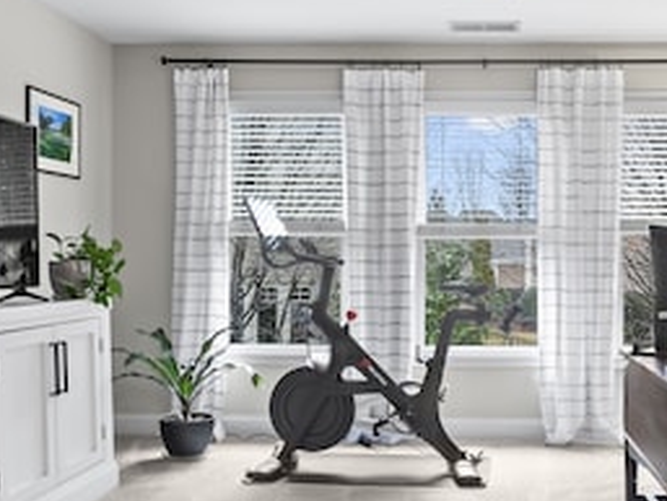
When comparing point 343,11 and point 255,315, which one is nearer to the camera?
point 343,11

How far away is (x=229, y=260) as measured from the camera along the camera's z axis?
552 centimetres

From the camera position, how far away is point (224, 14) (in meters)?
4.81

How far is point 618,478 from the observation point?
4.18m

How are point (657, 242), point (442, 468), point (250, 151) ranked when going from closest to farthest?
point (657, 242)
point (442, 468)
point (250, 151)

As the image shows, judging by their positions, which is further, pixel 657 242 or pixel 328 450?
pixel 328 450

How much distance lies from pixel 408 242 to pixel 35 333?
223 centimetres

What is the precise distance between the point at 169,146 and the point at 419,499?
2.78m

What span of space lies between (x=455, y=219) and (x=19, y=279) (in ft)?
8.19

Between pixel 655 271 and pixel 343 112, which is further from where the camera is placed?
pixel 343 112

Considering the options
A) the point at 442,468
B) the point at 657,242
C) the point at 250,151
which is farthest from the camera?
the point at 250,151

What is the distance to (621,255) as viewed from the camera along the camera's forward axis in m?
5.14

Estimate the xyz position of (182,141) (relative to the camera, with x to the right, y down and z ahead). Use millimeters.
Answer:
(-887, -660, 5441)

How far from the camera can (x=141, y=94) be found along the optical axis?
5.62m

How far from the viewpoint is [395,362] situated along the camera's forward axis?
5.16 m

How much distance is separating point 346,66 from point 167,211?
1.44m

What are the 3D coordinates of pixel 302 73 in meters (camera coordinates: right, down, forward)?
(-0.17, -1.09, 5.45)

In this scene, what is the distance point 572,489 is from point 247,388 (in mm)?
2247

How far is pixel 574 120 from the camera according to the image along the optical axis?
502cm

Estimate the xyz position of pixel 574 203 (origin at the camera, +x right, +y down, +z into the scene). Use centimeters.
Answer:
(145, -28, 500)

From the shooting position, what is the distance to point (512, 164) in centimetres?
526

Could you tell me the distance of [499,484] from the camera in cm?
422

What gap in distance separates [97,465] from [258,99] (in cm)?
239
